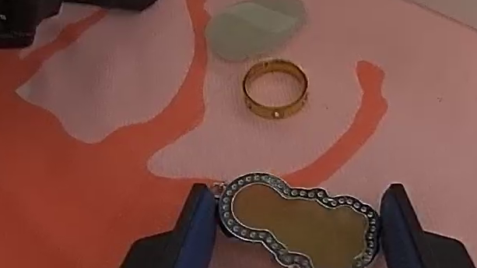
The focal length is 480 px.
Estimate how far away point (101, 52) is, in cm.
17.1
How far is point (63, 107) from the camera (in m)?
0.155
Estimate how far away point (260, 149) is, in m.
0.144
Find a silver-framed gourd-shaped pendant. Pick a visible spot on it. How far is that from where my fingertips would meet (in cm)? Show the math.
Where the fingertips would meet: at (300, 212), depth ≈ 12.9 cm
Silver-framed gourd-shaped pendant: at (315, 232), depth ≈ 12.0 cm
Forward = object depth − fingertip depth = 12.0 − 12.9 = -0.9 cm
Right of the fingertips ≈ 0.4 cm
Down from the fingertips ≈ 0.3 cm
Distance = √(forward² + right² + down²) = √((-0.9)² + 0.4² + 0.3²) = 1.0 cm
